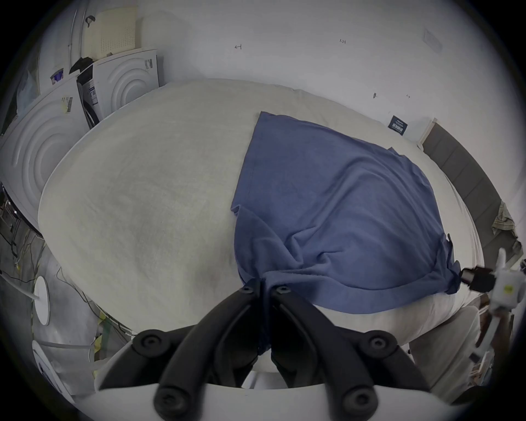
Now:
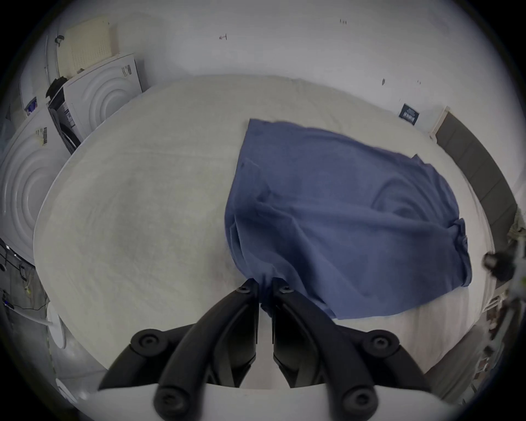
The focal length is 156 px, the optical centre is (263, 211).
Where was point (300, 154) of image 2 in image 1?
[295, 134]
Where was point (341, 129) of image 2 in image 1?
[328, 125]
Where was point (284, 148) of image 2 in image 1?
[284, 130]
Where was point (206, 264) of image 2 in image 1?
[231, 179]
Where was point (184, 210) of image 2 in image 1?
[216, 153]
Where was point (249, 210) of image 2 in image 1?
[261, 156]
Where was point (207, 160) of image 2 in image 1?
[231, 131]
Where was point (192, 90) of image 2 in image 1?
[210, 88]
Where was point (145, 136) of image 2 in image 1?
[177, 114]
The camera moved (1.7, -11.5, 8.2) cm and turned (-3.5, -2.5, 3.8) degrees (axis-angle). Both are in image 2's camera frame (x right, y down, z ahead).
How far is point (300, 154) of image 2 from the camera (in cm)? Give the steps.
In image 1: (295, 134)
Lens distortion: too large to triangulate
Depth by eye ≈ 24.3 cm
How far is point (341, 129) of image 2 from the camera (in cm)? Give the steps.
In image 1: (328, 125)
Lens distortion: too large to triangulate
Depth by eye ≈ 31.9 cm
